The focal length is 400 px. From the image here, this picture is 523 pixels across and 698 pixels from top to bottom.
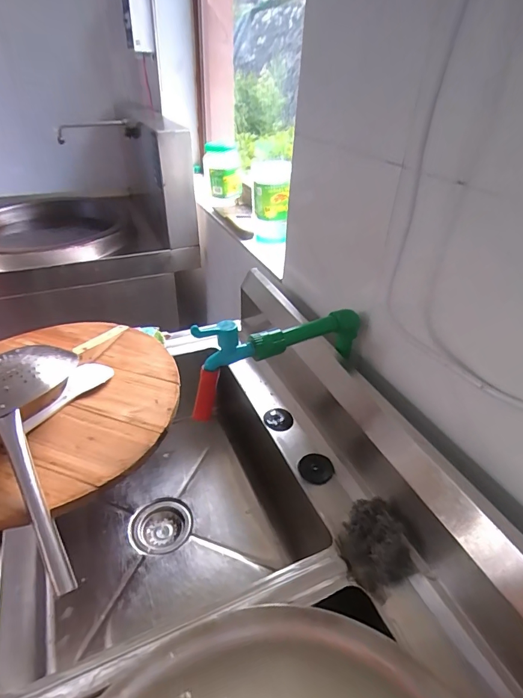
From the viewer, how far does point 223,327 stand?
0.532 metres

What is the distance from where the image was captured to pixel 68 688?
0.400m

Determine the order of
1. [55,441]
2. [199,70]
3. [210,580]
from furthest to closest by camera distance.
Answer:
1. [199,70]
2. [210,580]
3. [55,441]

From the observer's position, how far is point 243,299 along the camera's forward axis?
3.200 feet

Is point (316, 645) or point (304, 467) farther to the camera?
point (304, 467)

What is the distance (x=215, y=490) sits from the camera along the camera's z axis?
830 mm

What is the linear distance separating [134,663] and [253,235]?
37.79 inches

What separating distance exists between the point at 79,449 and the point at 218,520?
31.7 centimetres

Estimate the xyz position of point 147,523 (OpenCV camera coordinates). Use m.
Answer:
(-0.218, 0.334, 0.775)

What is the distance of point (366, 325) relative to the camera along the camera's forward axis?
64.8cm

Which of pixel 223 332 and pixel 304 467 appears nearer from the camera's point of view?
pixel 223 332

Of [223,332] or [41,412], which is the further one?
[41,412]

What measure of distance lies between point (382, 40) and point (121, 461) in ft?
2.559

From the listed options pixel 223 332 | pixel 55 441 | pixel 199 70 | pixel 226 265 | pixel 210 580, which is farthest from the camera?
pixel 199 70

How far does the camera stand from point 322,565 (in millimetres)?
513

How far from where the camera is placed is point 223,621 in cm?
44.9

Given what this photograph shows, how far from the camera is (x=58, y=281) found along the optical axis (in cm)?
124.3

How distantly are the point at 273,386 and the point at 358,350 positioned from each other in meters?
0.202

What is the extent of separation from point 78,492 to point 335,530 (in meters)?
0.352

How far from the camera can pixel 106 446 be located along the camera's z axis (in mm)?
599

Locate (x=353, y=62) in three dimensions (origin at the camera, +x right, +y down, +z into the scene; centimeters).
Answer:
(15.2, -47.5, 67.2)

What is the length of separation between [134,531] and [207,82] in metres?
1.716

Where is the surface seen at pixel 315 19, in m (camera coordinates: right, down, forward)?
(0.081, -0.496, 0.609)
